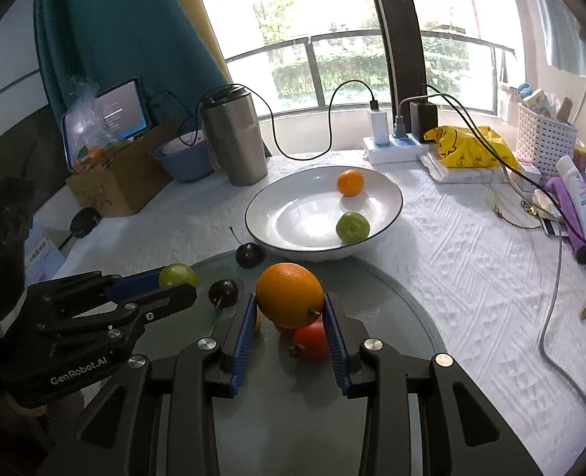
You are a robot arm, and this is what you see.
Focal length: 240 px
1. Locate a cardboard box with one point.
116,180
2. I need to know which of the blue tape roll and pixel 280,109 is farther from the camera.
not in the image
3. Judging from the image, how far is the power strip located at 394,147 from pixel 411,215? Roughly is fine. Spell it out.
one hundred fifty-three millimetres
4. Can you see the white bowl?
yes
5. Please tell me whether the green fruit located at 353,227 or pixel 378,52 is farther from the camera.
pixel 378,52
